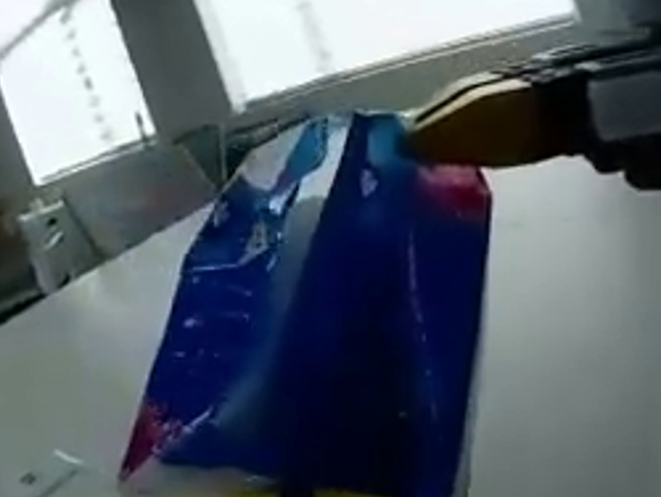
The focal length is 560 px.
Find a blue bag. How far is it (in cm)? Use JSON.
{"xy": [310, 368], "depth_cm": 12.0}
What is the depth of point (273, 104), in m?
2.839
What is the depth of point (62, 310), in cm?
86.6
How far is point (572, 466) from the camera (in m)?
0.250
